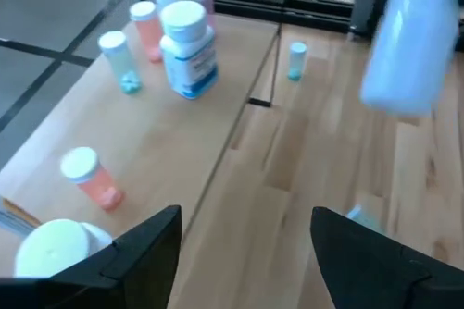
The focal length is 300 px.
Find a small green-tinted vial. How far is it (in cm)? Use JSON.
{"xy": [119, 61], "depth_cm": 30.2}
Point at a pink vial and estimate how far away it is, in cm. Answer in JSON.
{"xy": [146, 26], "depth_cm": 32.0}
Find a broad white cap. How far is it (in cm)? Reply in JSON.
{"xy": [61, 249], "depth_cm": 15.9}
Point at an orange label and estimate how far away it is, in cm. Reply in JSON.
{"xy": [20, 211], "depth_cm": 22.6}
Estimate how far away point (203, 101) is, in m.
0.32
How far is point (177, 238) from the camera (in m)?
0.10
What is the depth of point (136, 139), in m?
0.30
